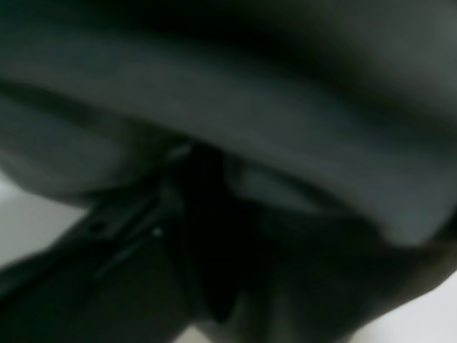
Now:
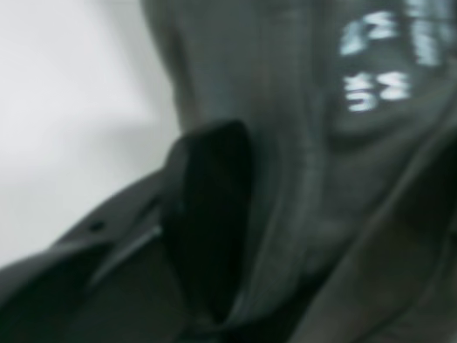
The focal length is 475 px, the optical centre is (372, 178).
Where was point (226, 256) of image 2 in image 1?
on the gripper
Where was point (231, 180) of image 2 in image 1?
moved
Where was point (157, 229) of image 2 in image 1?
on the gripper
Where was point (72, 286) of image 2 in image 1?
on the gripper
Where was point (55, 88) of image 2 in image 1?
out of view
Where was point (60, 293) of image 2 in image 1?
on the gripper
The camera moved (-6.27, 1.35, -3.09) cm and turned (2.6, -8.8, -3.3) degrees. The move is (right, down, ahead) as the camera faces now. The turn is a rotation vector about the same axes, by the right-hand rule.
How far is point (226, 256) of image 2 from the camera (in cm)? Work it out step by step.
Match in image 1: it moves with the camera, so can't triangulate
Depth ≈ 9.6 cm
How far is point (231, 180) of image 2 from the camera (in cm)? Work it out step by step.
Match in image 1: it moved, so can't triangulate
Depth ≈ 9.9 cm
